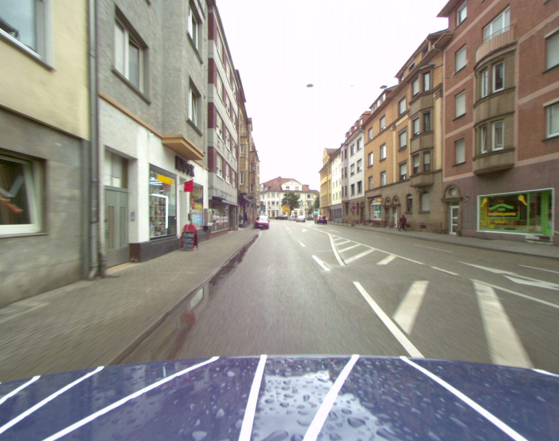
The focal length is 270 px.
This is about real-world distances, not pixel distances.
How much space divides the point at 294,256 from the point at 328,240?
6697mm

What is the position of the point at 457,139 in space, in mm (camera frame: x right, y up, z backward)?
(12381, 5643, -19786)

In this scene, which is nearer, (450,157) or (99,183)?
(99,183)

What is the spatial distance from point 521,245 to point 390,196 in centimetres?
1672

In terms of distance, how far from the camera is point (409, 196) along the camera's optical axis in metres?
27.0

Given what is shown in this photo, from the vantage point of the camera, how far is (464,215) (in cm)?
1919

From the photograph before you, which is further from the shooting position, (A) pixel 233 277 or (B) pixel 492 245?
(B) pixel 492 245

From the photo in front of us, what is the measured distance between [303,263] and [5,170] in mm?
8084

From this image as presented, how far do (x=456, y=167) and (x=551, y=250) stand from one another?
8577 millimetres

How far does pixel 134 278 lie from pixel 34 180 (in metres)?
3.14

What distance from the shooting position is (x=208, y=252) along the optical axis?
11.7 metres

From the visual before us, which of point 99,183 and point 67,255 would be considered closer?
point 67,255

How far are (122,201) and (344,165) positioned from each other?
45464 millimetres

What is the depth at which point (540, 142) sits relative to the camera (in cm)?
1381

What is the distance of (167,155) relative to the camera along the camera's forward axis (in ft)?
33.7

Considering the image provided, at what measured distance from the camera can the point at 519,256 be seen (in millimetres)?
12300

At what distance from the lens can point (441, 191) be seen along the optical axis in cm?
2181

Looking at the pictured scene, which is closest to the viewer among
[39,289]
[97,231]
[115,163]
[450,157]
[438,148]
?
[39,289]

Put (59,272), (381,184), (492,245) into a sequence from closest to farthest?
(59,272) < (492,245) < (381,184)

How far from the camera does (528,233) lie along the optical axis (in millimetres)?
14713

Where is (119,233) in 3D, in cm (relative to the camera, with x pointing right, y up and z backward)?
(-465, -38, -759)

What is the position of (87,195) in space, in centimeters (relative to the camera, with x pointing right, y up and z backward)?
(-422, 54, -574)

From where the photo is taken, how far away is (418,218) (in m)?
25.2
